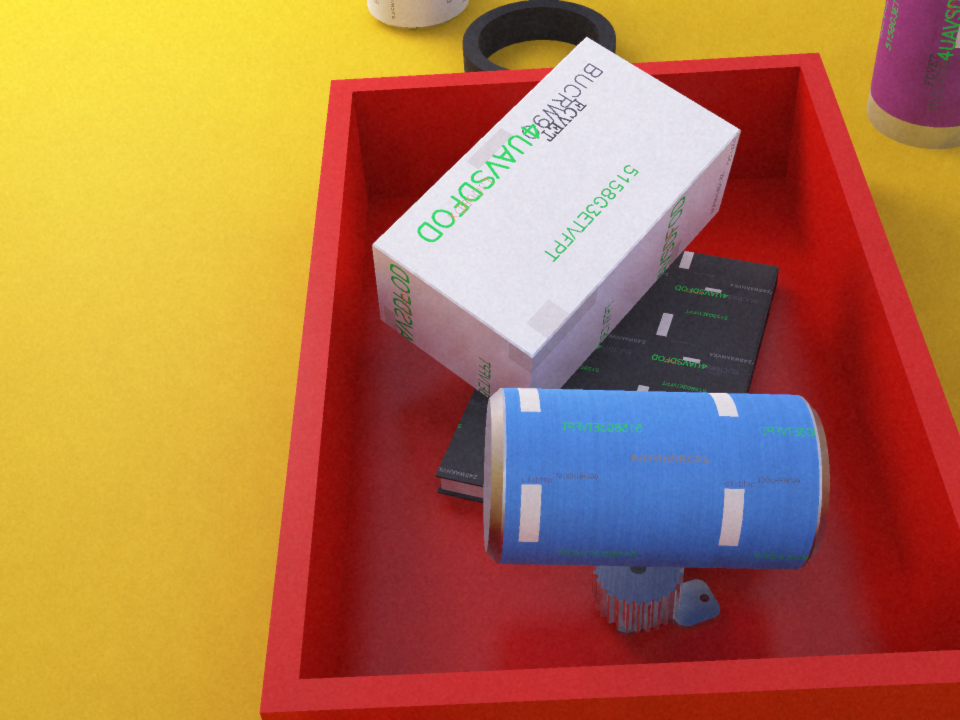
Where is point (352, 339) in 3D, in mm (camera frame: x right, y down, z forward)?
(-62, -10, 650)

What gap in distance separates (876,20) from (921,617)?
0.471 m

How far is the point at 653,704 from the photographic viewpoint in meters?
0.444

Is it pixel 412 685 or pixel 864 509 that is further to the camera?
pixel 864 509

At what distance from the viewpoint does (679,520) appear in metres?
0.475

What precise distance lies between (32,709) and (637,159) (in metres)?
0.347

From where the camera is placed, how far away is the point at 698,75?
701 millimetres

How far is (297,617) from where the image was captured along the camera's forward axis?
0.469m

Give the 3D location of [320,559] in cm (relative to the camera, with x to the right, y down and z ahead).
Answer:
(-6.1, 7.7, 51.3)

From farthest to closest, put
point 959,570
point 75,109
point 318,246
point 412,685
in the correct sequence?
point 75,109 > point 318,246 > point 959,570 > point 412,685

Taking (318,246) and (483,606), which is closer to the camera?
(483,606)

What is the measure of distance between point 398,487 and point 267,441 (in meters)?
0.072

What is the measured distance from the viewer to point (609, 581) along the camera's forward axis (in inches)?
20.96

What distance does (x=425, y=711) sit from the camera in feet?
1.458

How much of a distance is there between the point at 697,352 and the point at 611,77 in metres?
0.136

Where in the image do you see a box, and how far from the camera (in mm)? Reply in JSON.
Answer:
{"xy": [554, 224], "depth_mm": 584}

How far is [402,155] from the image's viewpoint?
2.408 ft

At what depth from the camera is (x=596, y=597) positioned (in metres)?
0.540
